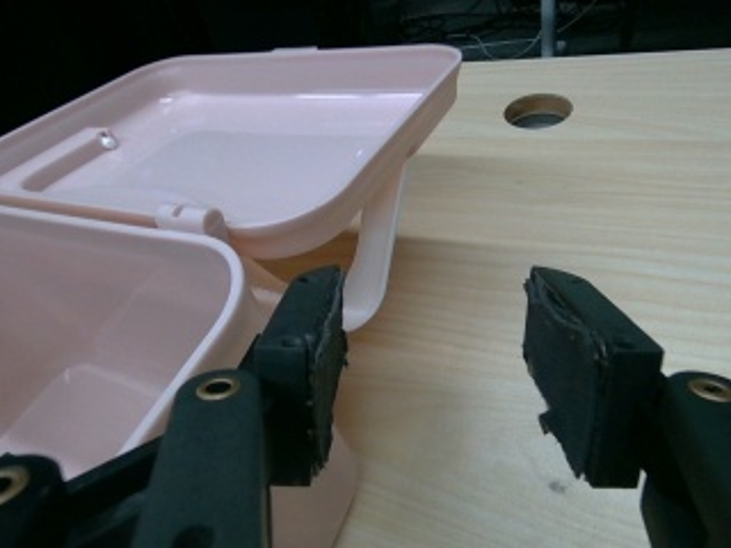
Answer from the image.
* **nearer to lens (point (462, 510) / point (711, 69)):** point (462, 510)
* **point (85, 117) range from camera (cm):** 29
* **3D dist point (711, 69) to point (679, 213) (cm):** 16
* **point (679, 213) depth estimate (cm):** 27
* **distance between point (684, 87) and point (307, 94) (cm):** 27
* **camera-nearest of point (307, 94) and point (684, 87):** point (307, 94)
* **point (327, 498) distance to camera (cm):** 19
